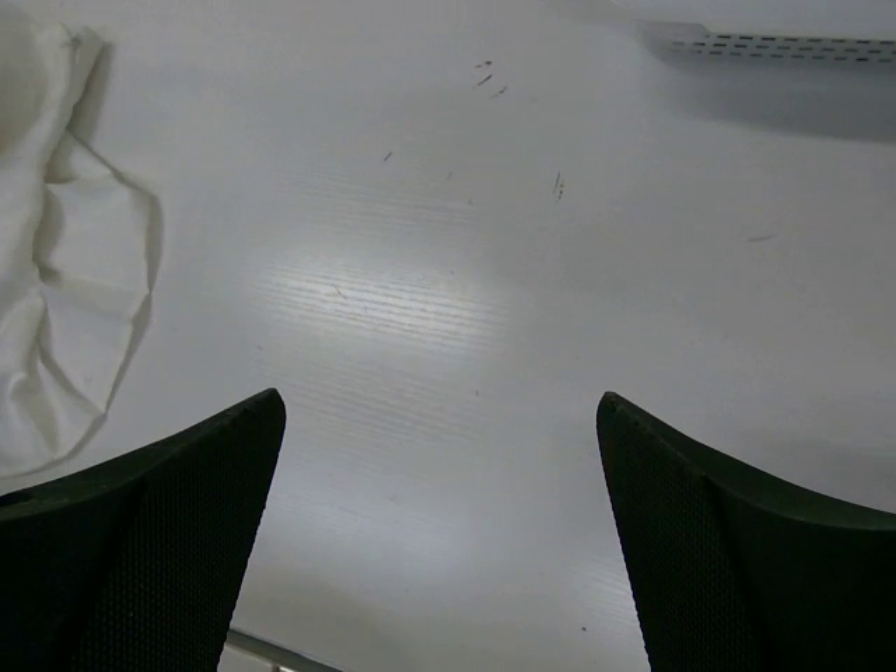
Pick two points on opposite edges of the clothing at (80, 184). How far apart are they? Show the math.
Physical span ≈ 33.7 cm
Edges: (80, 30), (80, 447)
Span in the image = 447 - 30 = 417 px
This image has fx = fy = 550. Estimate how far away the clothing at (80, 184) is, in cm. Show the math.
Distance = focal length · physical span / span in the image = 550 · 33.7 / 417 = 44.4 cm
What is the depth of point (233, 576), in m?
0.116
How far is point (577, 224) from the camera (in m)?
0.339
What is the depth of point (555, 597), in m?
0.330
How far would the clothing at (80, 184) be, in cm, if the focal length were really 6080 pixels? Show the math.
Distance = focal length · physical span / span in the image = 6080 · 33.7 / 417 = 491.4 cm
